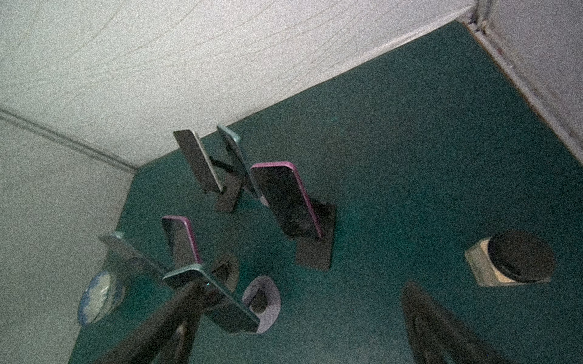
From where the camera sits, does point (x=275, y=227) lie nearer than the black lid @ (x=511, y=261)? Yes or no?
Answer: no
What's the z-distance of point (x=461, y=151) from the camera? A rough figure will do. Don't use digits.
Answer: thirty-four centimetres
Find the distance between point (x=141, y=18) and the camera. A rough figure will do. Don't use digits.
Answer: forty-two centimetres
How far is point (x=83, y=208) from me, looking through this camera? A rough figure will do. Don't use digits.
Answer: sixty-nine centimetres
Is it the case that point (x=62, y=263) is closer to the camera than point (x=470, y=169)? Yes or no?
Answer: no
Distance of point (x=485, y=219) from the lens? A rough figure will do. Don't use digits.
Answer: twenty-nine centimetres
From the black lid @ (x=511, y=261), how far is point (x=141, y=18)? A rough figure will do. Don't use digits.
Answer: sixty-eight centimetres
